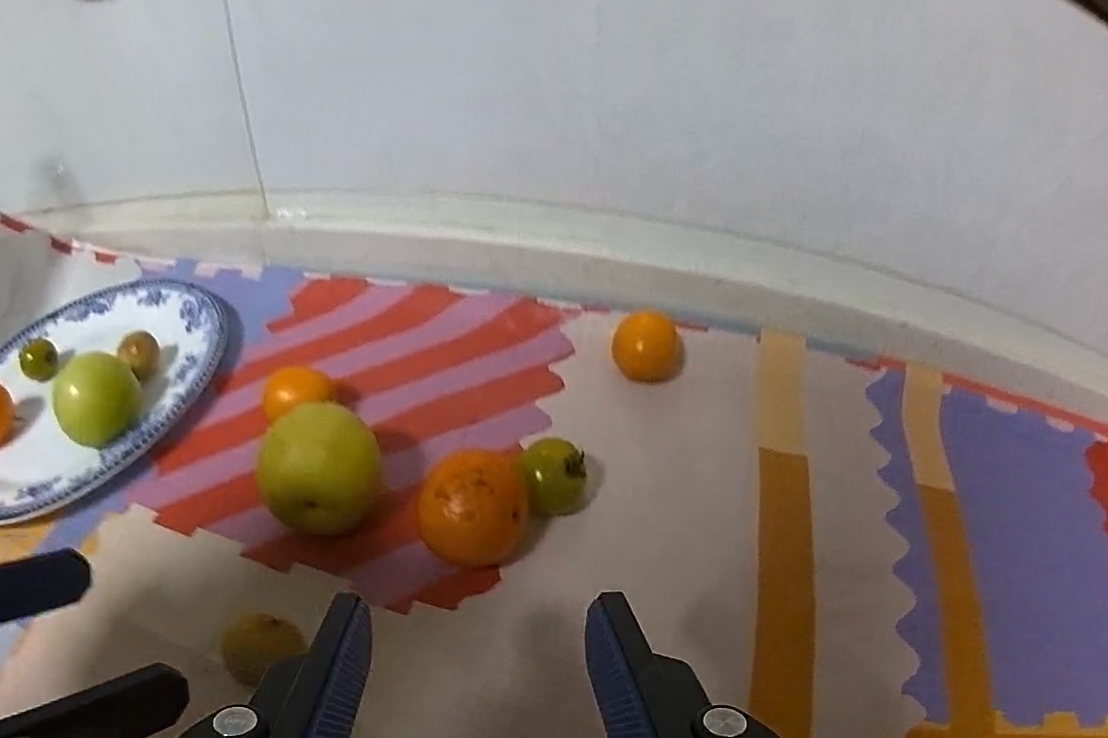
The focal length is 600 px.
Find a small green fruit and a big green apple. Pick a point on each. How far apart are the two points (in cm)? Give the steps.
Small green fruit: at (556, 474), depth ≈ 22.1 cm
Big green apple: at (319, 468), depth ≈ 20.7 cm
Gap across the image ≈ 8.5 cm
Depth gap = 22.1 − 20.7 = 1.4 cm
Straight-line distance = √(gap across the image² + depth gap²) = √(8.5² + 1.4²) = 8.6 cm
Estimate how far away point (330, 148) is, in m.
0.312
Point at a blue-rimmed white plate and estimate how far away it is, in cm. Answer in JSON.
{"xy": [198, 332], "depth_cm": 32.5}
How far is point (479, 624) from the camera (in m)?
0.203
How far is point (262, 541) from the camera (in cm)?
23.1
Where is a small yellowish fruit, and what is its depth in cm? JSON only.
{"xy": [261, 645], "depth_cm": 17.7}
